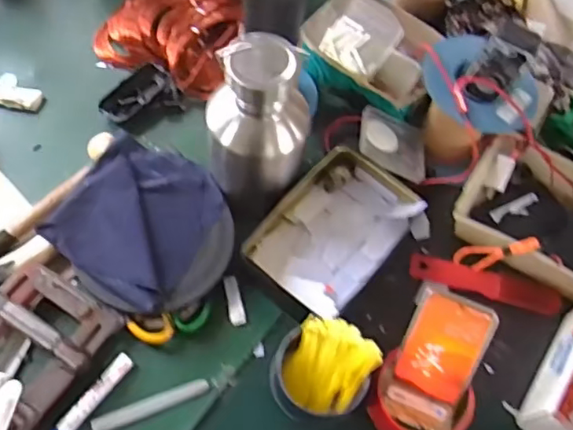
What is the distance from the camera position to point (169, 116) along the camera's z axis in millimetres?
849

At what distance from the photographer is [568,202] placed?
810mm

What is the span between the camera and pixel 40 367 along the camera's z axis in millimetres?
662

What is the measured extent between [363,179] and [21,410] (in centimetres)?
50.3

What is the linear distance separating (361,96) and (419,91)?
0.268 ft

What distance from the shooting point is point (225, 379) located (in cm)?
67.4

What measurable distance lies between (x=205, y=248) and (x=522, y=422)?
1.403 feet

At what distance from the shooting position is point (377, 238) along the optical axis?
2.450ft

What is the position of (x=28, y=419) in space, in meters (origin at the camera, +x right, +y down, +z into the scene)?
(-0.268, 0.211, 0.595)

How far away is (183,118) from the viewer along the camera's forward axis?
33.58 inches

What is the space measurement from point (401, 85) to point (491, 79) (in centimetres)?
14.7

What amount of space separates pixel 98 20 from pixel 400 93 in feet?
1.758

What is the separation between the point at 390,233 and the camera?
74.6 cm

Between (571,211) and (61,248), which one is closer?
(61,248)

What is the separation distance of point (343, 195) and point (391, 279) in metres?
0.130

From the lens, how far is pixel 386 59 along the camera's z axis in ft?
2.686

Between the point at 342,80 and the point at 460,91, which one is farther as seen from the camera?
the point at 342,80

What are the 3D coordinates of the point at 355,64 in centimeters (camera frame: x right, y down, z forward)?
(10.0, -22.1, 82.6)

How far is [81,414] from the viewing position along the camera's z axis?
2.076 ft

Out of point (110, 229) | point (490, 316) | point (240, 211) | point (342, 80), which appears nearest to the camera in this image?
point (490, 316)

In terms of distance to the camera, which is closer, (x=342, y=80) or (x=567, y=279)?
(x=567, y=279)

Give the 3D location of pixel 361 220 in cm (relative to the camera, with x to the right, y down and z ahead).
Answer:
(9.9, 0.6, 76.8)

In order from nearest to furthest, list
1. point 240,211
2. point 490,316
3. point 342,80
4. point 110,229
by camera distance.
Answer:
point 490,316
point 110,229
point 240,211
point 342,80
